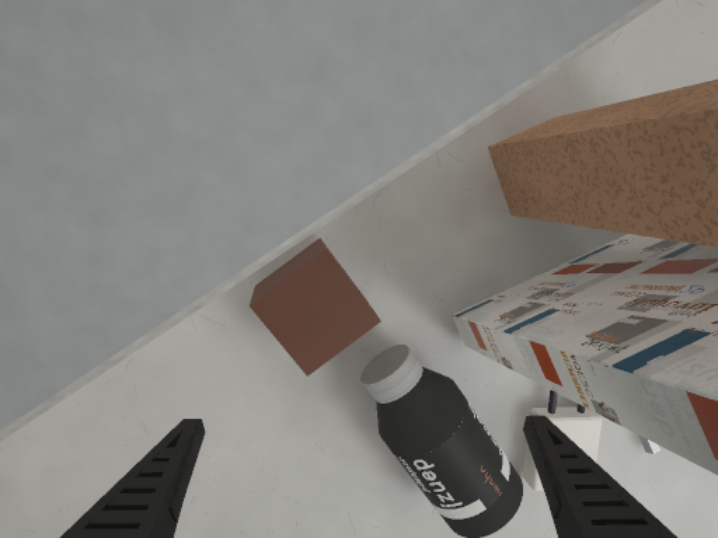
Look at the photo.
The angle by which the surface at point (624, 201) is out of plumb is 0°.
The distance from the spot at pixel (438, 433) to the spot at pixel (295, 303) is 9 centimetres.
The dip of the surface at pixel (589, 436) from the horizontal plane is 0°.
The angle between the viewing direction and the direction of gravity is 13°.
